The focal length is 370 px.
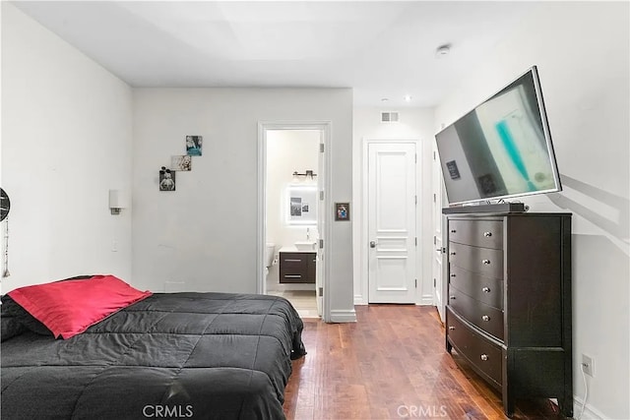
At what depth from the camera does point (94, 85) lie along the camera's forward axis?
3.51m

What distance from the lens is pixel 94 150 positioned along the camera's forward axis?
3.53m

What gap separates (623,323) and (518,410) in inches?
33.1

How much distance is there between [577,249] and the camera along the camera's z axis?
2.15 m

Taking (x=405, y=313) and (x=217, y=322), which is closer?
(x=217, y=322)

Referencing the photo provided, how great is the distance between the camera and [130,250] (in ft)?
13.8

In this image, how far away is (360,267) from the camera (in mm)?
5000

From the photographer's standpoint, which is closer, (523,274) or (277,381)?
(277,381)

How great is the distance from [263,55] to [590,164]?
2635 millimetres

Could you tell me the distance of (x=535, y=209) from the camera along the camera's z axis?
261 cm

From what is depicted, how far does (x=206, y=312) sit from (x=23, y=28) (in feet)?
7.95

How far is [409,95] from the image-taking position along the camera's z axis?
445 cm

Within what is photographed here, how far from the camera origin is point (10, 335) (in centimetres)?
206

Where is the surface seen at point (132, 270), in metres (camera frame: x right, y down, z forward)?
(-2.09, 0.69, 4.24)

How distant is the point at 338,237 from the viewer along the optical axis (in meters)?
4.17

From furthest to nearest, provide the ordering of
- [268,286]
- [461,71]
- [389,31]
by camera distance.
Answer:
[268,286] > [461,71] > [389,31]

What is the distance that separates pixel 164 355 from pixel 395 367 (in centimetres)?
183

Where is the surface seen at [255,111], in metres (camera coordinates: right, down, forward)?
(-0.68, -1.12, 4.21)

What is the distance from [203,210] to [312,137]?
8.16 ft

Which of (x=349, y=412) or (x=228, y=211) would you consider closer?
(x=349, y=412)

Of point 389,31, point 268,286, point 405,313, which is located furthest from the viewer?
point 268,286

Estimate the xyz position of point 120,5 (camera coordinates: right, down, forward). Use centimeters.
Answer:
(-134, -141, 254)

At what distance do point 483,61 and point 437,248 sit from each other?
225 centimetres
